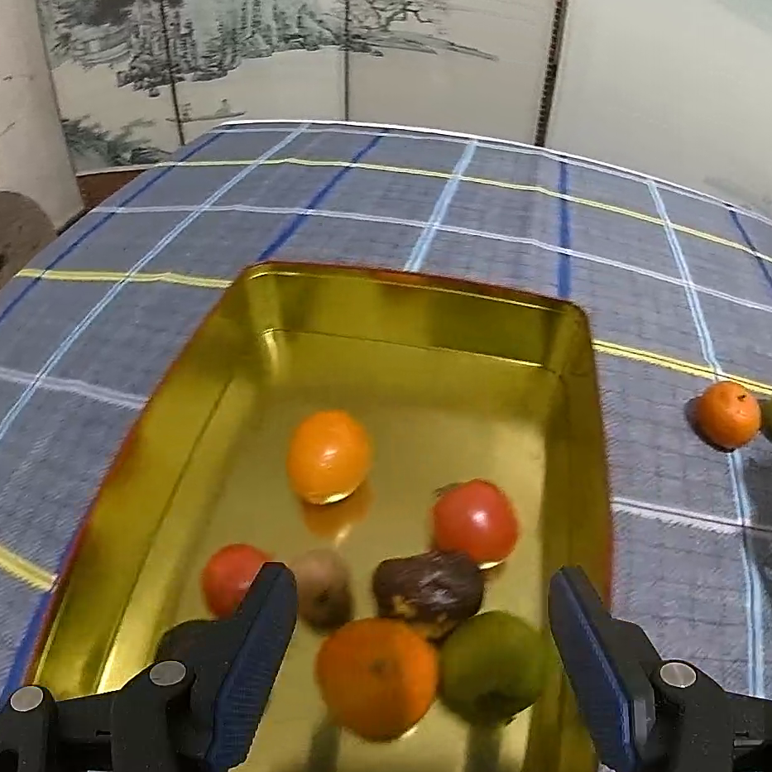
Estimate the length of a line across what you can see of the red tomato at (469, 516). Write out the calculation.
True size ≈ 3.3 cm
Opposite edges: (435, 503), (516, 536)
Size in the image = √((516 − 435)² + (536 − 503)²) = 87 px
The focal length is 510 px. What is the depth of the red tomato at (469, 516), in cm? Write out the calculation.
Depth = focal length × true size ÷ size in the image = 510 × 3.3 ÷ 87 = 19.3 cm
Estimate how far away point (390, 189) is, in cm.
41.1
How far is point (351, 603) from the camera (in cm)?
18.8
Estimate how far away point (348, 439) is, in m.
0.201
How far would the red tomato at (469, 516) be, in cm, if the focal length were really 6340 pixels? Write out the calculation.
Depth = focal length × true size ÷ size in the image = 6340 × 3.3 ÷ 87 = 240.5 cm
